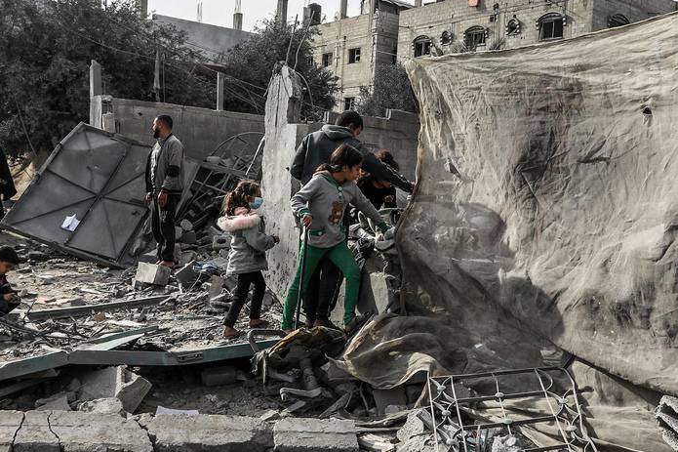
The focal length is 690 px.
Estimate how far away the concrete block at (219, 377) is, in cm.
485.9
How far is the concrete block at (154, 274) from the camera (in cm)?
699.2
